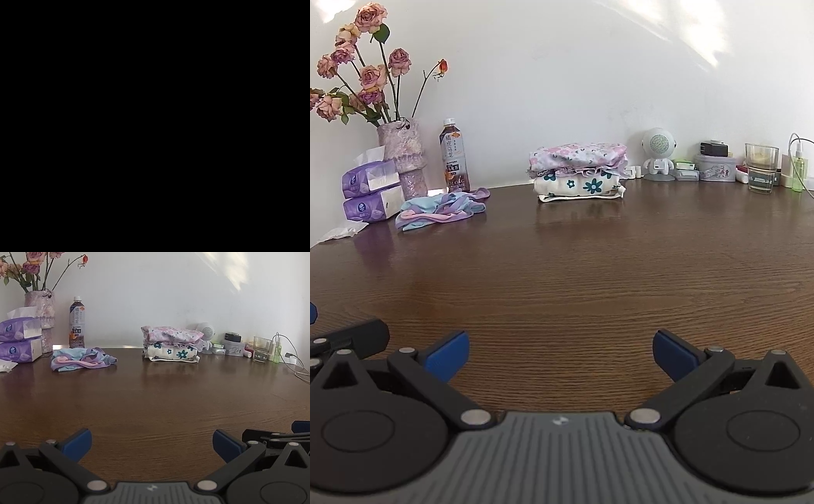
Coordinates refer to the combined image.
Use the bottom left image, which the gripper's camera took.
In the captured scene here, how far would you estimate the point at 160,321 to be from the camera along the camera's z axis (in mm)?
772

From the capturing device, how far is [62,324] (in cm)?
68.7

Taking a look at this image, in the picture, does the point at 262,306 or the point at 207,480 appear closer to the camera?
the point at 207,480

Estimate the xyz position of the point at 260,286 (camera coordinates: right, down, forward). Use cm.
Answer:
(55.9, -49.2, 79.8)

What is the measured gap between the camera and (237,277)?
76.4 cm

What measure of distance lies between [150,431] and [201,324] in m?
0.653

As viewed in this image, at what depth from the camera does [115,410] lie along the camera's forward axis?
0.889 feet

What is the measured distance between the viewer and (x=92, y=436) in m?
0.208

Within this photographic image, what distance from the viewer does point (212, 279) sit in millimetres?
748

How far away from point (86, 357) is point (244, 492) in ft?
1.631

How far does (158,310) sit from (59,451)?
0.751m

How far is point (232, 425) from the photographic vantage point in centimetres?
24.9

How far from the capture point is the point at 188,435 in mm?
224

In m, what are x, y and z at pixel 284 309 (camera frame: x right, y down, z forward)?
(0.770, -0.414, 0.866)

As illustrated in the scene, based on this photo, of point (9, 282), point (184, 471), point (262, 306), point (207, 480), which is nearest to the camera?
point (207, 480)

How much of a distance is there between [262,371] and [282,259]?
2.681 ft

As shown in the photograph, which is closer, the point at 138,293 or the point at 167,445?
the point at 167,445
